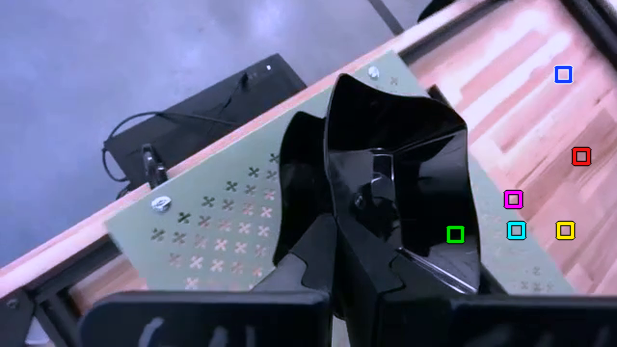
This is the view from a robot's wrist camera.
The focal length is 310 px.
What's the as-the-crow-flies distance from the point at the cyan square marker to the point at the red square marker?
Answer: It comes to 37.9cm.
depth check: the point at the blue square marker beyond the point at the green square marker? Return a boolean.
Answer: True
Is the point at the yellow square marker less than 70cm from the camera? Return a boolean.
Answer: True
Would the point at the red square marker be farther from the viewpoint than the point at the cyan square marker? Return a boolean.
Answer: True
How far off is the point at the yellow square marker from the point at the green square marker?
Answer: Roughly 42.6cm in a straight line.
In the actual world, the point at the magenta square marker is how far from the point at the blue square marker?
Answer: Just about 26.4cm.
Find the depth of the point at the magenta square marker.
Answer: Its depth is about 43.2cm.
